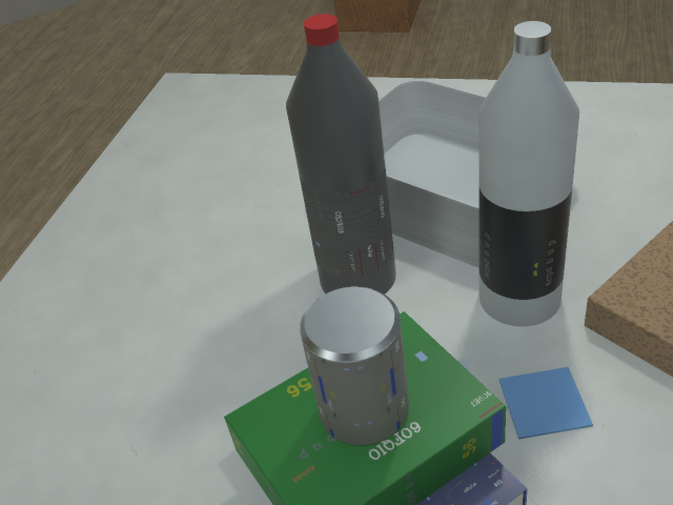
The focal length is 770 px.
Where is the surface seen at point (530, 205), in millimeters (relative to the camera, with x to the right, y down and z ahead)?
(176, -42, 691)

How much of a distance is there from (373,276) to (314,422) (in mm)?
236

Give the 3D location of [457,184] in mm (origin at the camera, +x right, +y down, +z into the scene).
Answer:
(156, -87, 985)

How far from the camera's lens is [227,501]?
691 millimetres

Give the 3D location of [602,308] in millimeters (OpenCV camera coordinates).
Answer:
(263, 56, 751)

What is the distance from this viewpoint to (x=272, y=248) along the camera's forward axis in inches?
37.04

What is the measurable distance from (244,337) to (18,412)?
0.237 meters

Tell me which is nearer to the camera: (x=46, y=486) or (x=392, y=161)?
(x=46, y=486)

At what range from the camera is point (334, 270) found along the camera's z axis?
2.712 feet

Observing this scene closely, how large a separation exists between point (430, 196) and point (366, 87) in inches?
7.14

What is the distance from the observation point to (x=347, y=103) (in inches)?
27.46

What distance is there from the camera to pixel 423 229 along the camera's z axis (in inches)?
35.11

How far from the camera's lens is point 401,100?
3.413 feet

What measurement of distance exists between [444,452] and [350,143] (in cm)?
29.1

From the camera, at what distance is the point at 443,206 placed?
2.777 feet

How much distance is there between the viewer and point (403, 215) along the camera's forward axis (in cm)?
89.9

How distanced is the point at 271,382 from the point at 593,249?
1.288 feet

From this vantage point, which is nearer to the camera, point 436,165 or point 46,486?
point 46,486

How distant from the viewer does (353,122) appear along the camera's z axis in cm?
70.4

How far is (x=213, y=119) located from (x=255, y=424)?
2.149 ft
